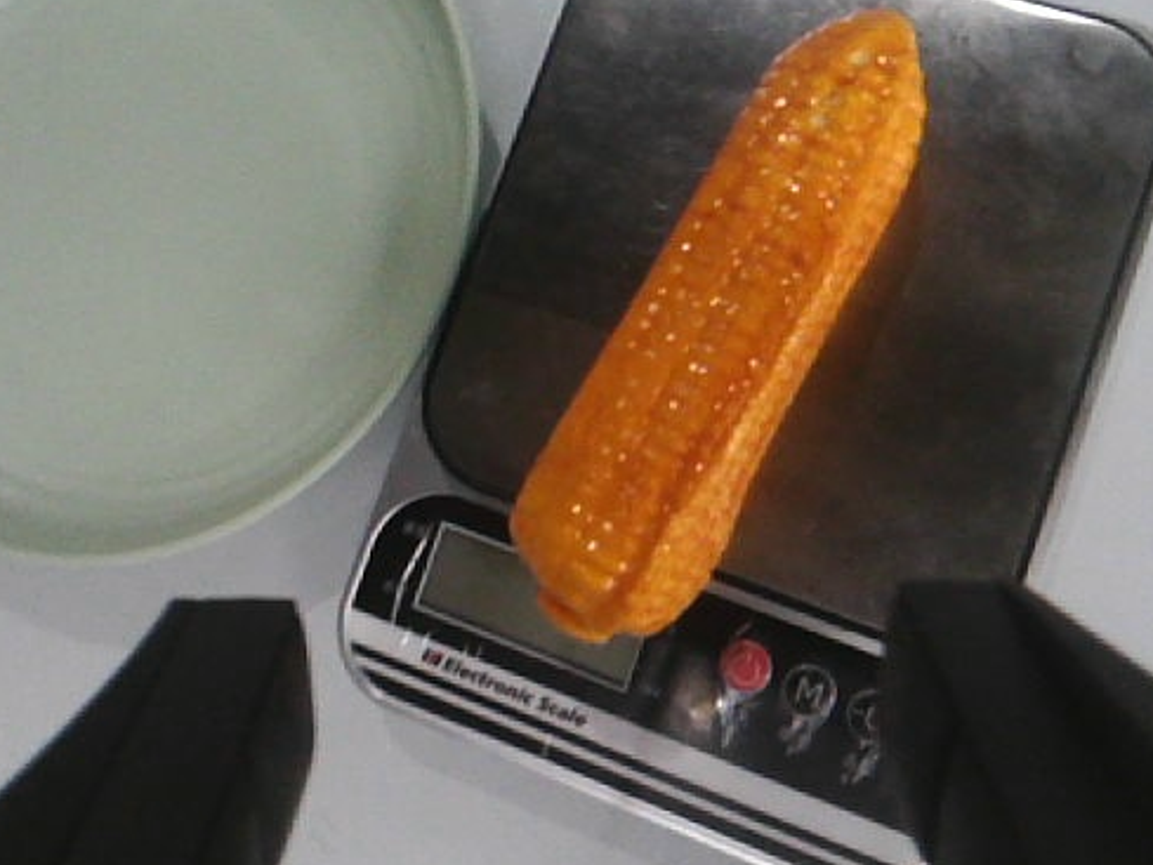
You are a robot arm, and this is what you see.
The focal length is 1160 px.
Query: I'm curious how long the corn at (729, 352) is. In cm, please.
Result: Best guess, 13.5 cm.
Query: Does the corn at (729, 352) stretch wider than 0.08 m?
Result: No.
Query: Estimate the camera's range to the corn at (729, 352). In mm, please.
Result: Approximately 218 mm.
